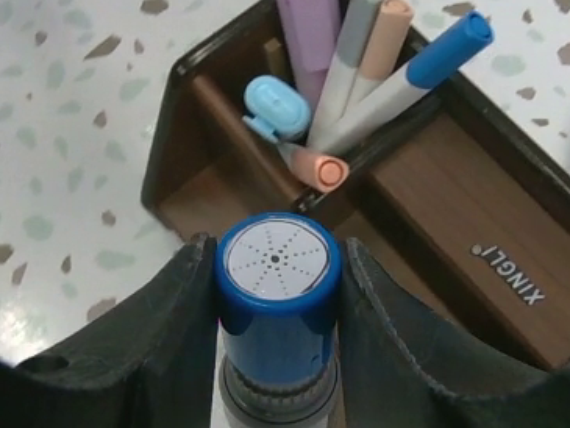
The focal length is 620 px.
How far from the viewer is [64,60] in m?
0.398

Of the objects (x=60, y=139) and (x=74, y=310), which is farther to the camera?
(x=60, y=139)

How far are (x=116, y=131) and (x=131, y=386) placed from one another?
334 mm

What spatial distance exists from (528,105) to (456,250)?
0.196 m

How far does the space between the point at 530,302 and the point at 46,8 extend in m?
0.361

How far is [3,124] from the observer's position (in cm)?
38.6

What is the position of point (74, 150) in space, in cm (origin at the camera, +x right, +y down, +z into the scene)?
(-13.1, -3.9, 37.8)

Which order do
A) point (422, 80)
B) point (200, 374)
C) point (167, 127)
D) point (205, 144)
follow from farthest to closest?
1. point (205, 144)
2. point (167, 127)
3. point (422, 80)
4. point (200, 374)

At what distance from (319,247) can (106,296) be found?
247mm

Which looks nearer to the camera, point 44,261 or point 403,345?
point 403,345

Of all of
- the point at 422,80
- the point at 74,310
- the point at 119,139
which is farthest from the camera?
the point at 119,139

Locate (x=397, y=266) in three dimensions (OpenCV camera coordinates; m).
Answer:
(0.047, 0.022, 0.259)

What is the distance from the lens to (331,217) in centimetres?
24.8

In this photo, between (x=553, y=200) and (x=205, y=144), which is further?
(x=205, y=144)

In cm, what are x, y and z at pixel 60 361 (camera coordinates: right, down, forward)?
(-2.8, 1.8, 7.7)

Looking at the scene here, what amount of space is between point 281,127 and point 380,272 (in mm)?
97

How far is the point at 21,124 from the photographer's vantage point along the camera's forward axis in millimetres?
386

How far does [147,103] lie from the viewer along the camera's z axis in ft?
1.266

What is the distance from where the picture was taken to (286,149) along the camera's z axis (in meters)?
0.236

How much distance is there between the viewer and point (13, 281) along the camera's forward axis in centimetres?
35.5

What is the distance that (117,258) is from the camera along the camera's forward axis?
357 mm

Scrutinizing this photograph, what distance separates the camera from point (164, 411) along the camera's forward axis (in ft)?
0.276

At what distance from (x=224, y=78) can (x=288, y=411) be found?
0.484ft
